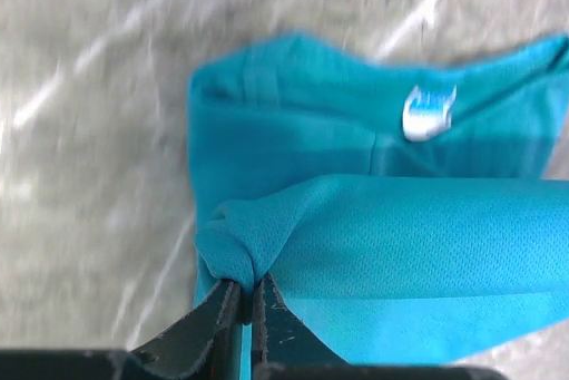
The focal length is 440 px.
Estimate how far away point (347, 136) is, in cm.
19.9
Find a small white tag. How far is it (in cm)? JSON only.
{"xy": [427, 108], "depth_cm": 21.3}
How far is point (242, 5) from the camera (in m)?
0.16
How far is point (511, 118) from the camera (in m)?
0.23
